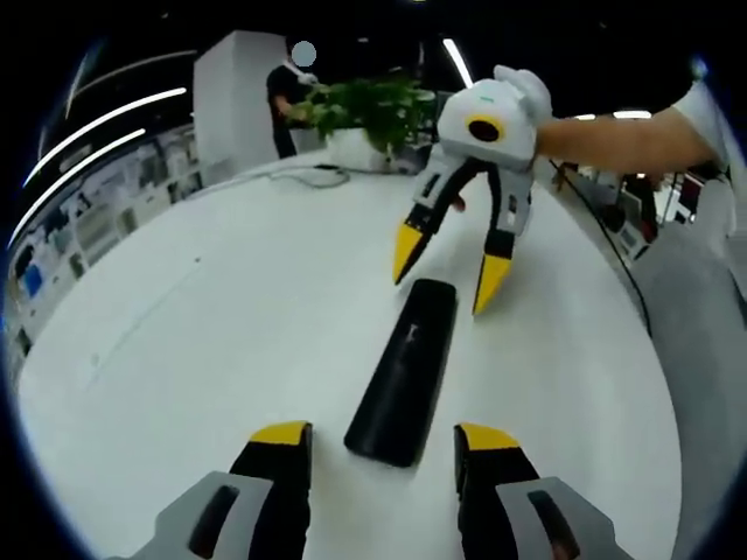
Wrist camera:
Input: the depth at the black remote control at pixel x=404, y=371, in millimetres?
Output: Roughly 148mm
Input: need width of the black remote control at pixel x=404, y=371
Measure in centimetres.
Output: Roughly 4.2cm
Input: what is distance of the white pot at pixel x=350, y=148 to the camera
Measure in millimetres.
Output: Roughly 585mm
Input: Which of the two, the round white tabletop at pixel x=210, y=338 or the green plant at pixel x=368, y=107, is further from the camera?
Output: The green plant
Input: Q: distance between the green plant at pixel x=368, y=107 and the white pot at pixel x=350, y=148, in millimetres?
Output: Roughly 152mm
